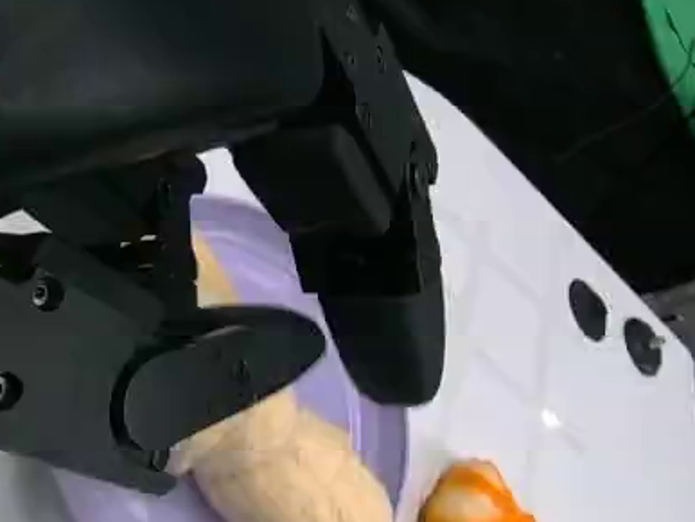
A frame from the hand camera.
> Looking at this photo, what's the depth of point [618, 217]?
969 millimeters.
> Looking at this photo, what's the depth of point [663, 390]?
680 millimeters.
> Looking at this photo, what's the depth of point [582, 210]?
977 millimeters.
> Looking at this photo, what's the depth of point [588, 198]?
963 millimeters.
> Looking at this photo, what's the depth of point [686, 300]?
1019 millimeters.
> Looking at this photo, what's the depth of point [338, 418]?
375 millimeters.
